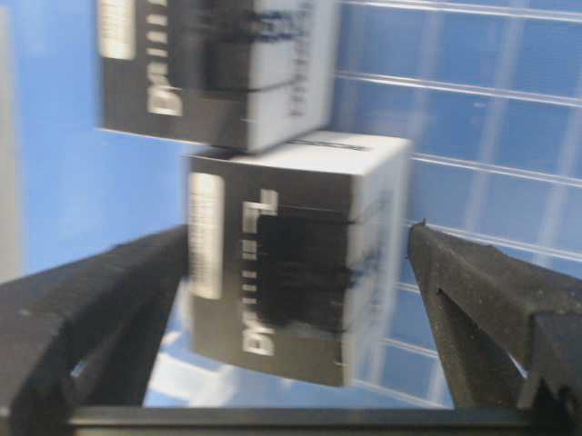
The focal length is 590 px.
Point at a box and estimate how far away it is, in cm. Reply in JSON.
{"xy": [219, 73], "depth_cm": 14.3}
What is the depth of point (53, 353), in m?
0.08
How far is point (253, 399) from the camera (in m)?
0.23
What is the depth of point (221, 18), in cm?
13.8
